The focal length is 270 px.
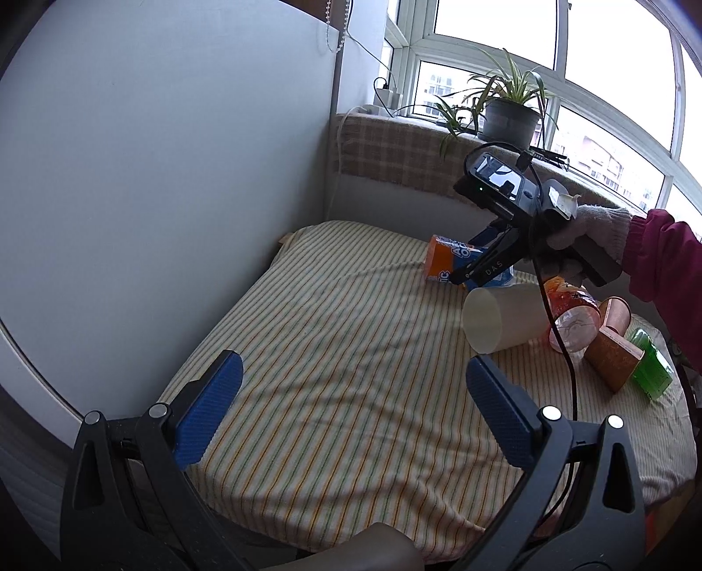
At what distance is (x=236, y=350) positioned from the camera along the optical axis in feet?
0.807

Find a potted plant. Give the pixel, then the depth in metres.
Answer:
(509, 114), 0.450 metres

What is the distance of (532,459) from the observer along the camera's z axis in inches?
2.02

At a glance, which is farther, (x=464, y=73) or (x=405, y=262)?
(x=464, y=73)

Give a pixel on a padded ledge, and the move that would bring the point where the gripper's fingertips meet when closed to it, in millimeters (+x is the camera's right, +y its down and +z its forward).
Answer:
(403,153), offset (105, -285, 369)

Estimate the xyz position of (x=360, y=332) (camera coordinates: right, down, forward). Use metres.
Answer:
(0.009, 0.058, 0.286)

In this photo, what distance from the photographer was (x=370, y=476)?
164mm

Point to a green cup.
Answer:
(649, 369)

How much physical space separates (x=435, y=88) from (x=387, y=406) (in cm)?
131.1

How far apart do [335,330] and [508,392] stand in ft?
0.726

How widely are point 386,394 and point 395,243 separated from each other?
11.13 inches

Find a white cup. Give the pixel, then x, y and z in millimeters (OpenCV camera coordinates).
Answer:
[500,318], at (148, 41, 240)

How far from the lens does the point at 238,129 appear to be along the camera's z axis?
0.286 m

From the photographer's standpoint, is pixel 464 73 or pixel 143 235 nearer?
pixel 143 235

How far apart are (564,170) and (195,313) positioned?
3.514 feet

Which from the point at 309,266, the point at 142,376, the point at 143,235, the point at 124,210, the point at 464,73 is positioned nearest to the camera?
the point at 124,210

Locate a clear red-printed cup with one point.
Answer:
(570, 316)

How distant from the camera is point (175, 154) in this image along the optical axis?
0.696 ft

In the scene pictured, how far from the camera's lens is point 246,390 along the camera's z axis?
0.691ft

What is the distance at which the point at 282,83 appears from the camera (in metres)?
0.322

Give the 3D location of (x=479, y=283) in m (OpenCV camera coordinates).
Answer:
(0.140, 0.006, 0.274)

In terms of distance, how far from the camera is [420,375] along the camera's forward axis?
247 mm
